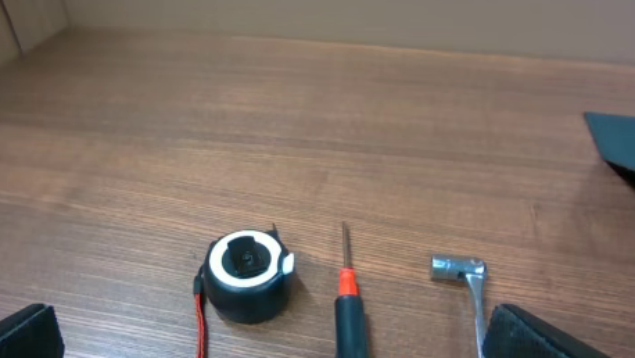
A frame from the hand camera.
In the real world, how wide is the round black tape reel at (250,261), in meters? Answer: The round black tape reel at (250,261) has a width of 0.05 meters.
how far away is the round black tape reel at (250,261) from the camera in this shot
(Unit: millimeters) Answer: The depth of the round black tape reel at (250,261) is 272 millimeters.
